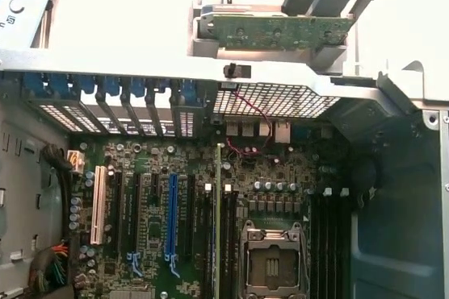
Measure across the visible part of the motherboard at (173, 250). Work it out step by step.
Physical size ~ 30.3 cm
Endpoints: (79, 252), (346, 247)
Size in pixels = sqrt((346 - 79)**2 + (252 - 247)**2) = 267 px
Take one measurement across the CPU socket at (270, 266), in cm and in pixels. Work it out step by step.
Physical size ~ 7.5 cm
Endpoints: (240, 265), (305, 268)
Size in pixels = sqrt((305 - 240)**2 + (268 - 265)**2) = 65 px
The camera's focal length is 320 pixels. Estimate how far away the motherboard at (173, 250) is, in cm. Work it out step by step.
Depth = focal length * physical size / size in pixels = 320 * 30.3 / 267 = 36.3 cm
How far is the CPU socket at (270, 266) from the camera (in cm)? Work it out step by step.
Depth = focal length * physical size / size in pixels = 320 * 7.5 / 65 = 36.9 cm
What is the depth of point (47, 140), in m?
0.312
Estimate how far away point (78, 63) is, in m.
0.220
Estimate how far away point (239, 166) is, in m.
0.372
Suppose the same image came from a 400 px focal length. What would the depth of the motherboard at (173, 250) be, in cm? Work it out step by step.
Depth = focal length * physical size / size in pixels = 400 * 30.3 / 267 = 45.4 cm
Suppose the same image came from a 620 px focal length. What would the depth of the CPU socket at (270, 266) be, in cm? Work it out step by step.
Depth = focal length * physical size / size in pixels = 620 * 7.5 / 65 = 71.5 cm
